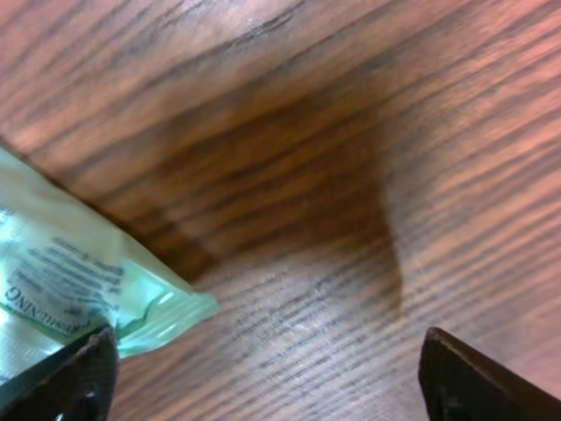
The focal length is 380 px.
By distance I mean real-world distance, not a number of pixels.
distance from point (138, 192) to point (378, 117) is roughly 0.06m
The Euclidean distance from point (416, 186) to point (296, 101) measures 0.04m.
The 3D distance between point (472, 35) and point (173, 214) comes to 0.08m.
